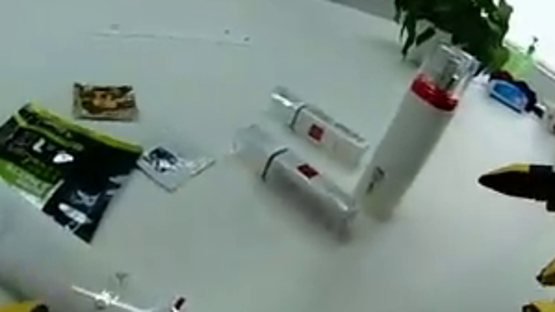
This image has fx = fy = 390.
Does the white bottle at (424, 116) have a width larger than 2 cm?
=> yep
